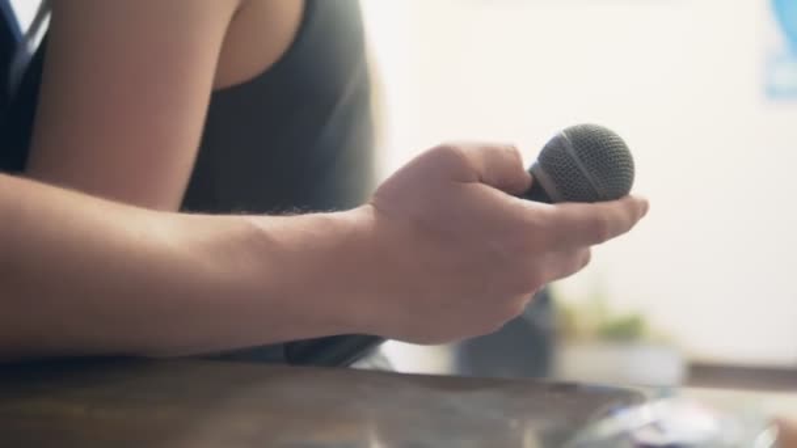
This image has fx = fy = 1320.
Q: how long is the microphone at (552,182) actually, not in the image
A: roughly 16.0 cm
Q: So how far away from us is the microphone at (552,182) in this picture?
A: roughly 52.6 cm
